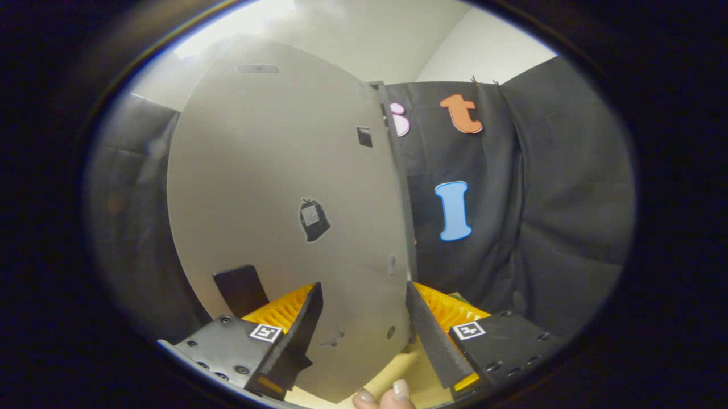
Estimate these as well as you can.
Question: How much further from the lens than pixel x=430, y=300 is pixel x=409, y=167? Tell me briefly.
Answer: Estimated 0.645 m.

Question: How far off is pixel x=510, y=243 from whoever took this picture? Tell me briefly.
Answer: I'd say 0.690 m.

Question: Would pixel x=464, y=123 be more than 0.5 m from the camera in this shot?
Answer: yep

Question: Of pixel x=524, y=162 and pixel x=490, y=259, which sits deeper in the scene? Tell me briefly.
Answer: Pixel x=490, y=259 is further.

